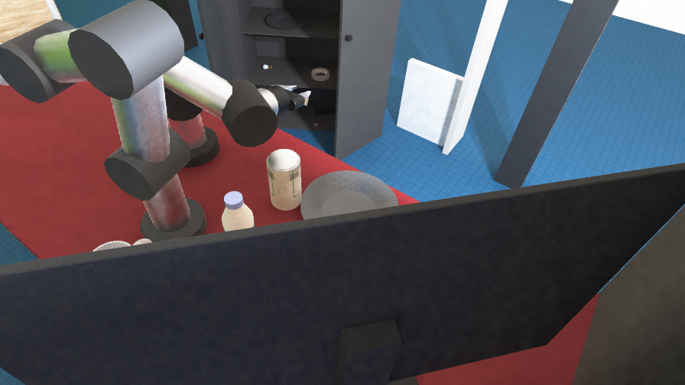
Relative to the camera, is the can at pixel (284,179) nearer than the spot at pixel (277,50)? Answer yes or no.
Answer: yes
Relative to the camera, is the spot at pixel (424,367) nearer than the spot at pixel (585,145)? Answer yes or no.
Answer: yes
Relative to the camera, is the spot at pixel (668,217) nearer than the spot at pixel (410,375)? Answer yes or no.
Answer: yes
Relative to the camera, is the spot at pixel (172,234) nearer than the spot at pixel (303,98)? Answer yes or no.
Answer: yes
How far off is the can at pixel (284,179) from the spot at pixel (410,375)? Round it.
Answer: 42 cm
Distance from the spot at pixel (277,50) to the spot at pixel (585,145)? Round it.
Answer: 196 cm
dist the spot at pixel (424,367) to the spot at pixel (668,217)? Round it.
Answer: 33 cm
